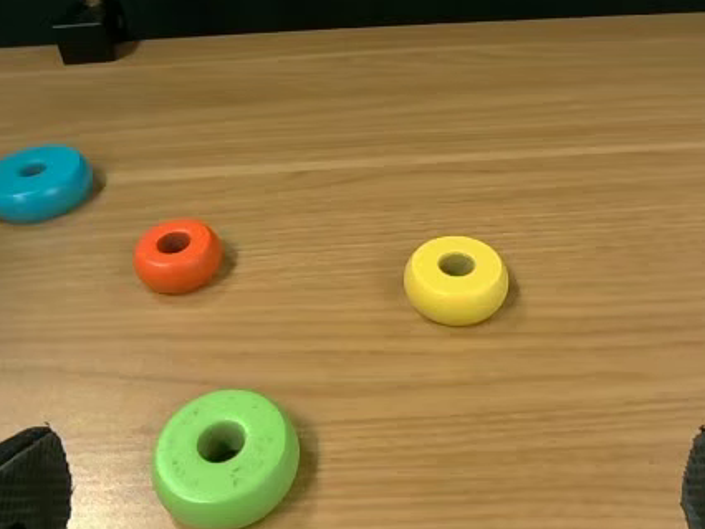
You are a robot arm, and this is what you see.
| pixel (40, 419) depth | 11 in. |
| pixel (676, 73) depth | 19 in. |
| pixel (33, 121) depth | 19 in. |
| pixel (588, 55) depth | 20 in. |
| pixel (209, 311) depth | 13 in. |
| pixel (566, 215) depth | 14 in. |
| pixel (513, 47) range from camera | 21 in. |
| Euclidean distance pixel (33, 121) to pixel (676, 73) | 19 in. |
